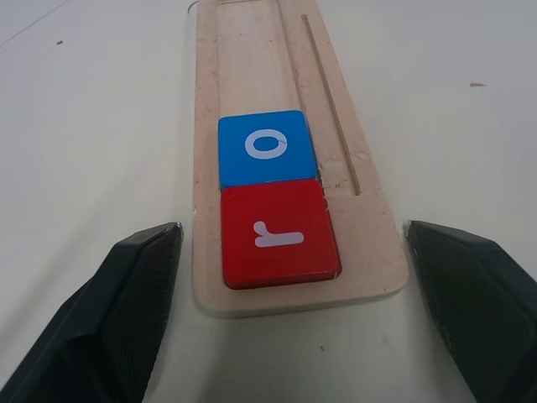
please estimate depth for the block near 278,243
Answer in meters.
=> 0.09 meters.
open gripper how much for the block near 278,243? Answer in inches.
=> 1 inch.
